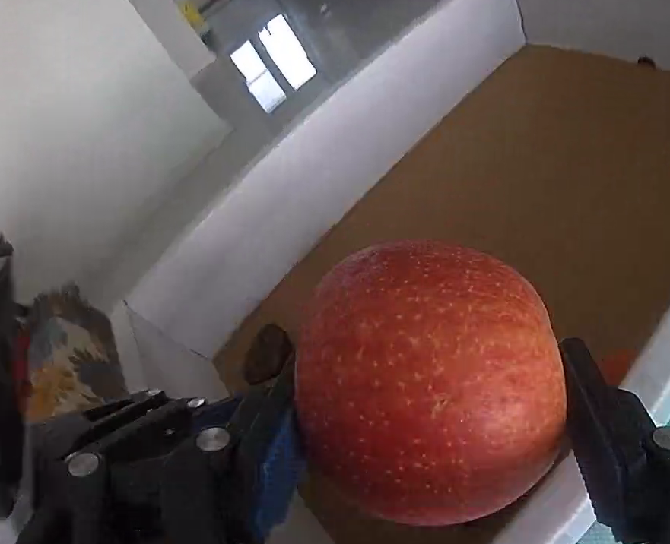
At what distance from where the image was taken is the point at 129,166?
192.7 centimetres

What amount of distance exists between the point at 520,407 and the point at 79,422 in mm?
189

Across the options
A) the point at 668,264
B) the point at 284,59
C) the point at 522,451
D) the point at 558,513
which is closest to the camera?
the point at 522,451

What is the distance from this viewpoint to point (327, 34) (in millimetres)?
2284

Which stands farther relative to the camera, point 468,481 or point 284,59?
point 284,59

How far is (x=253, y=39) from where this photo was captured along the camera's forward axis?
293.8 cm

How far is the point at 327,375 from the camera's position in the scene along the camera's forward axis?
89mm

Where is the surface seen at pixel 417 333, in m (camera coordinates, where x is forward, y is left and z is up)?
(0.083, -0.015, -0.011)

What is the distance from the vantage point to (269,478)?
0.078 metres

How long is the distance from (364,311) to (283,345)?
9.87 inches

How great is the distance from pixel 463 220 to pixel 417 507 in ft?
0.867

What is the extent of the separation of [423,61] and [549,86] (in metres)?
0.114

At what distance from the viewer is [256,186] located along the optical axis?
0.340 meters

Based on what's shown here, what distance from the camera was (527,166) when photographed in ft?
1.044

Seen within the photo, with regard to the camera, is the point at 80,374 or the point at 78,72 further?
the point at 78,72

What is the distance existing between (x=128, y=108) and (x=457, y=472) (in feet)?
6.729

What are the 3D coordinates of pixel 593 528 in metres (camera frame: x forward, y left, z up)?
(0.180, -0.118, -0.132)

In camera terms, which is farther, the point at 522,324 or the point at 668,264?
the point at 668,264

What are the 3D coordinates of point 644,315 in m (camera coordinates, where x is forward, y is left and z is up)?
(0.214, -0.166, -0.028)

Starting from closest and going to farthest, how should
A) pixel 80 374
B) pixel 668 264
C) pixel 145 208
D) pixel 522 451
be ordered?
pixel 522 451, pixel 668 264, pixel 80 374, pixel 145 208

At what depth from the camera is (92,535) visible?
0.058 m

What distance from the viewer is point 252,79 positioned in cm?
242.7

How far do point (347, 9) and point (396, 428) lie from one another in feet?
9.013
